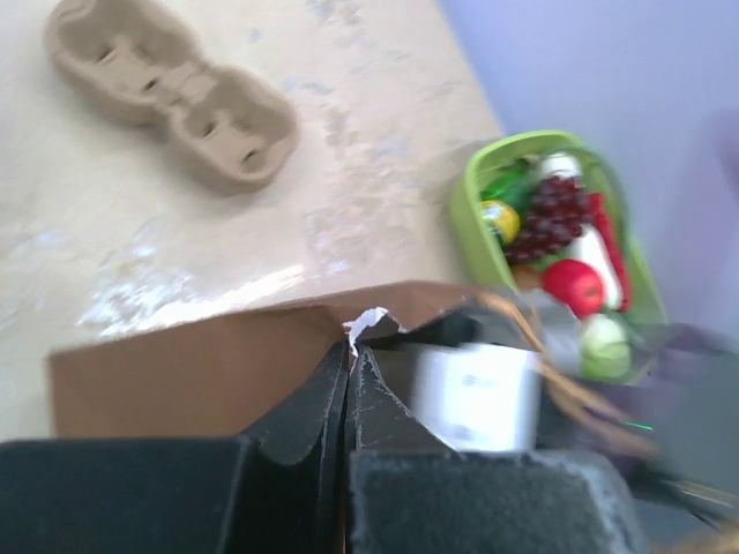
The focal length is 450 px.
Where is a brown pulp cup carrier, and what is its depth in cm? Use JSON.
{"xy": [132, 58], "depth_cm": 42.0}
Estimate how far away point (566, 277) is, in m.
0.55
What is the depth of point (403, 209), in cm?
57.9
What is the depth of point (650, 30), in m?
0.56
